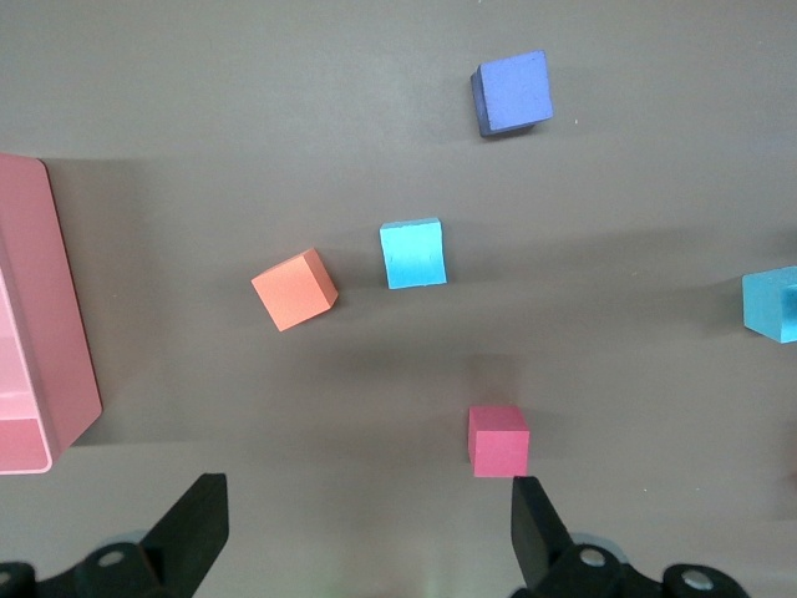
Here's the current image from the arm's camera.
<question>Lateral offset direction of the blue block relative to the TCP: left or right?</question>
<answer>Right</answer>
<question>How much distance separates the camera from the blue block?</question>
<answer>47.4 cm</answer>
